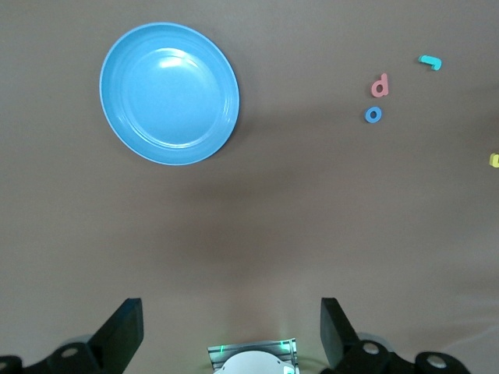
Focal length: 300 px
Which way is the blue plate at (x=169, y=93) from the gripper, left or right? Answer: left
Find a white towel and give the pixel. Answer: not visible
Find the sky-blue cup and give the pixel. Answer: no sky-blue cup in view
